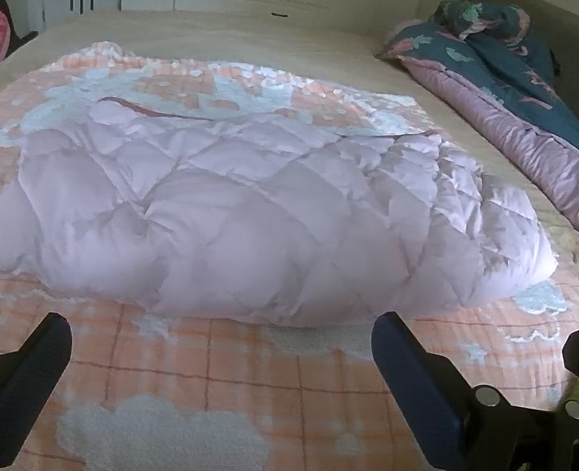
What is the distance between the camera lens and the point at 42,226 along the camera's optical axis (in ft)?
0.67

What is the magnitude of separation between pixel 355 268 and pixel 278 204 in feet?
0.26

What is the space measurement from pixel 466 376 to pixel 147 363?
30.3cm

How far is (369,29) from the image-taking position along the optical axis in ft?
8.86

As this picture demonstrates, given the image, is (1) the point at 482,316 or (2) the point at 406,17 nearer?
(1) the point at 482,316

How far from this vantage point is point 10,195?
20.4 cm

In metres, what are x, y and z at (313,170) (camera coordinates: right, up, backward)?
(0.023, 0.060, -0.339)

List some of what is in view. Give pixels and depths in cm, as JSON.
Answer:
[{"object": "pale pink quilted puffer garment", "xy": [250, 212], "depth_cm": 26.9}]

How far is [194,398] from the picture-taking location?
0.842ft

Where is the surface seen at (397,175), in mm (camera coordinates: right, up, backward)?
(118, 62, -381)

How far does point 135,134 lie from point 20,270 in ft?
0.66

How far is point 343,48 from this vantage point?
144.3cm

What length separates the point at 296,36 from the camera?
1.42m

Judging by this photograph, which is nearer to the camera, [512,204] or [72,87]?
[512,204]

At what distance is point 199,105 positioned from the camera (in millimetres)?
652

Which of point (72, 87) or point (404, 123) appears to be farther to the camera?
point (404, 123)

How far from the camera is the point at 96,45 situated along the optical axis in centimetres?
69.2

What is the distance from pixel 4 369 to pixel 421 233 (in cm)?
32.7
